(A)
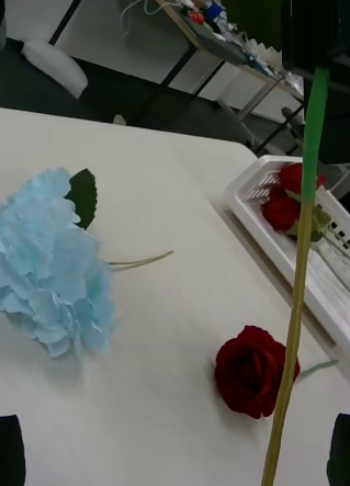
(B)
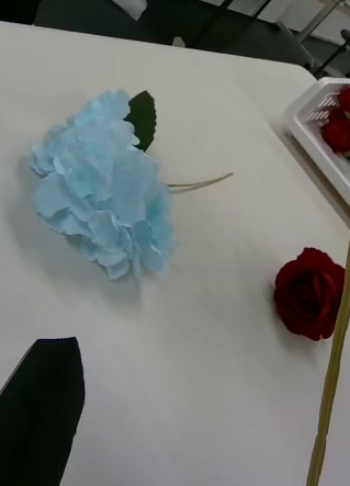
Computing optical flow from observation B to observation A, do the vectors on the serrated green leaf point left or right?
left

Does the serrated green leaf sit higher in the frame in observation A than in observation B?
no

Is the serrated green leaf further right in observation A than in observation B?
no

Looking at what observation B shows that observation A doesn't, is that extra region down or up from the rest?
down

